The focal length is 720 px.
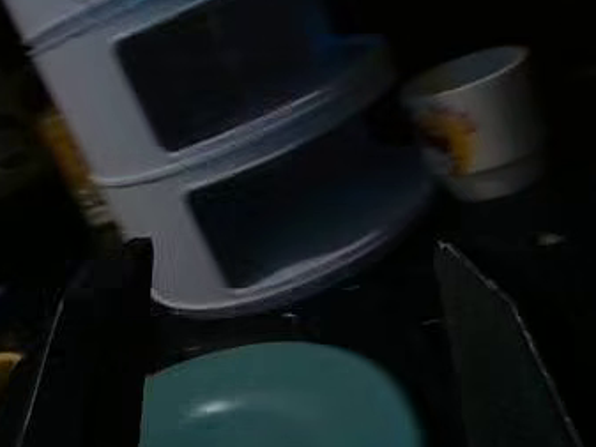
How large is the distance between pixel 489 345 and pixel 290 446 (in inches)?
9.48

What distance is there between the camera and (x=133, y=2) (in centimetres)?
39.2

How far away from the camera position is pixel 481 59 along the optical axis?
499mm

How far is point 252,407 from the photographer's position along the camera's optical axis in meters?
0.357

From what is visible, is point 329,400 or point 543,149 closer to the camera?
point 329,400

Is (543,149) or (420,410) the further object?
(543,149)

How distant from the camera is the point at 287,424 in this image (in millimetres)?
333

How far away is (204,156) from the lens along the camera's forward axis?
0.424 metres

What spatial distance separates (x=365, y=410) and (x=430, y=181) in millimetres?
231

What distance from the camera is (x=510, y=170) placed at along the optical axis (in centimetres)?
46.8

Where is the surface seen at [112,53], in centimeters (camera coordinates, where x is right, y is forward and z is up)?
(-10.7, 40.3, 9.9)

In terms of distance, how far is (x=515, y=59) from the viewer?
48.3 centimetres

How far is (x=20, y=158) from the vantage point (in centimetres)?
77.7

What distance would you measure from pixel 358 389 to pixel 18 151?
0.581 metres

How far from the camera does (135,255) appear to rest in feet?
0.327

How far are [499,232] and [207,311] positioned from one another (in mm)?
187

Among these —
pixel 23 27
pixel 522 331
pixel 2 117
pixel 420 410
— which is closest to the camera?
pixel 522 331

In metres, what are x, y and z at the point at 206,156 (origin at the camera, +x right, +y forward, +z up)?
(-0.055, 0.424, 0.041)

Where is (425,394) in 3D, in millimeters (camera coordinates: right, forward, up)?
(55, 327, -74)

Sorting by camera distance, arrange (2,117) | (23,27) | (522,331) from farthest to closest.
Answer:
(2,117), (23,27), (522,331)

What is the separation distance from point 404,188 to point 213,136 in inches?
5.89
